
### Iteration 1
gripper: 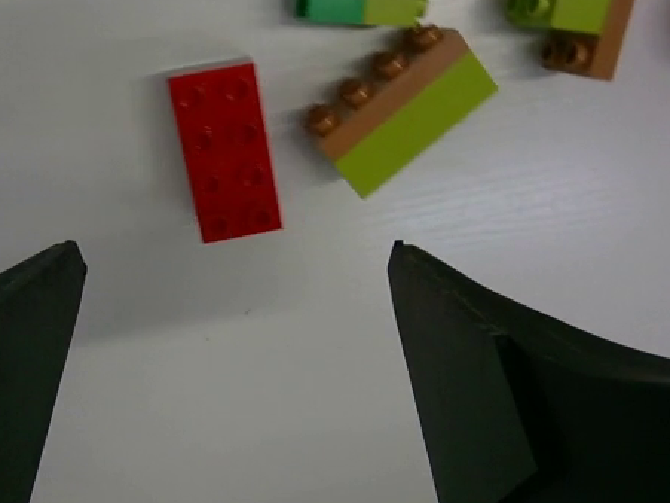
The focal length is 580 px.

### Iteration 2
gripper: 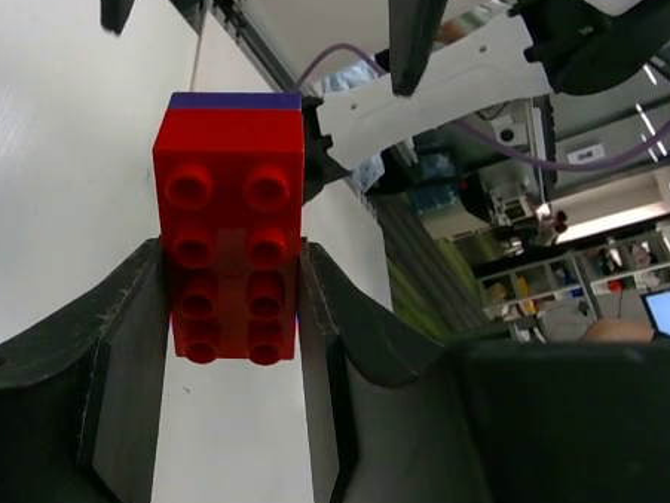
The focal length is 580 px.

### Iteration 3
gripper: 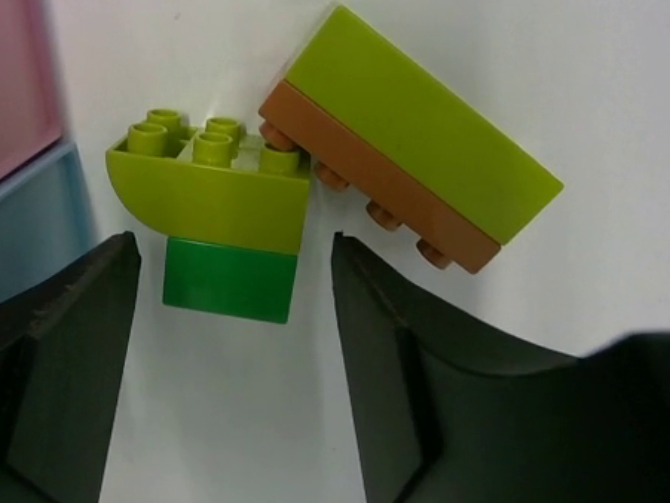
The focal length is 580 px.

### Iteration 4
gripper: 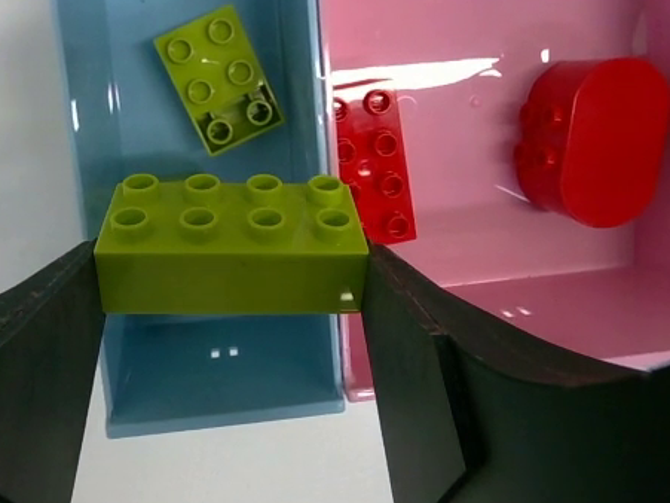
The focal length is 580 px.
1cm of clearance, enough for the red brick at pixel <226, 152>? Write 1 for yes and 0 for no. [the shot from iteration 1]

0

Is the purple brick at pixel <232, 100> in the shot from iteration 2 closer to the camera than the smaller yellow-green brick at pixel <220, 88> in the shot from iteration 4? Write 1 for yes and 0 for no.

1

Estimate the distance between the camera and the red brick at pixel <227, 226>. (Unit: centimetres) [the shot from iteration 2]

13.0cm

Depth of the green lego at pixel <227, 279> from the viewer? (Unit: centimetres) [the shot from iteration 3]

14.1cm

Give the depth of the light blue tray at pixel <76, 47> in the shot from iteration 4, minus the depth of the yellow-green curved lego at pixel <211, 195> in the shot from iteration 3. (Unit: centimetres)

4.2cm

